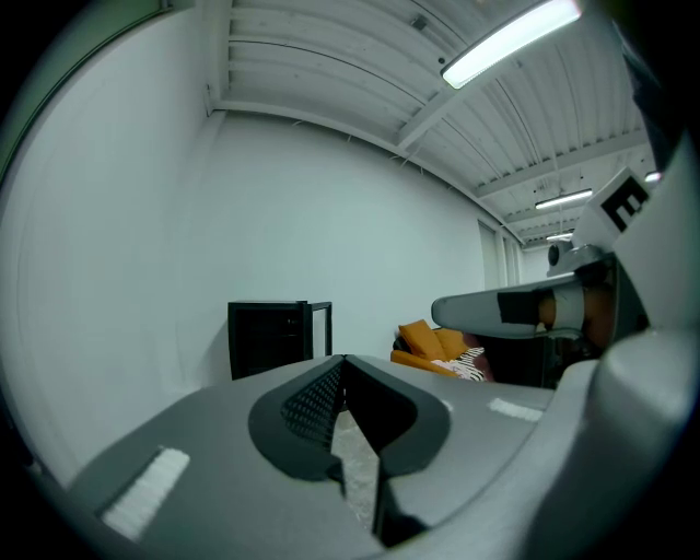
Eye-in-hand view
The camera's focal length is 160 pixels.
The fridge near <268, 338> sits 0.82m from the camera.
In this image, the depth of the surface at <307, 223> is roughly 1.25m.
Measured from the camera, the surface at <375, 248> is 1.49m away.
